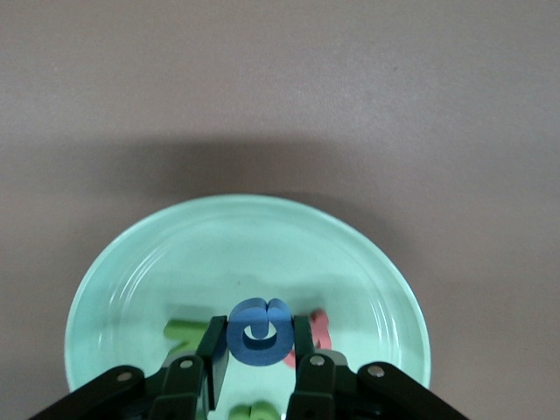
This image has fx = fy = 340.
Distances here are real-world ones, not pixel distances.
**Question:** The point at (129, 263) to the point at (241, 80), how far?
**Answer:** 116 mm

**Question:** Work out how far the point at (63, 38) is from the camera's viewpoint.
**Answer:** 173 mm

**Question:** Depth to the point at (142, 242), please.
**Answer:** 182 mm

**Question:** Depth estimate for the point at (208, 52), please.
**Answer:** 172 mm

